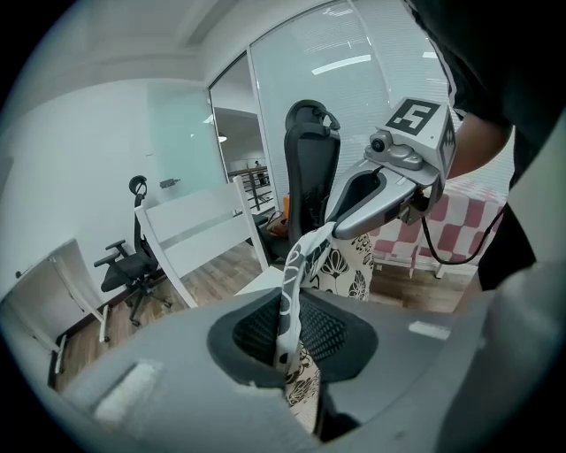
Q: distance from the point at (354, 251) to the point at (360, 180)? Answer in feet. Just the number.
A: 0.3
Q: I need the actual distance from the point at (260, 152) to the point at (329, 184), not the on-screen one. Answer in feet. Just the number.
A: 7.9
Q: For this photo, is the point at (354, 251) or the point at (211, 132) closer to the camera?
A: point at (354, 251)
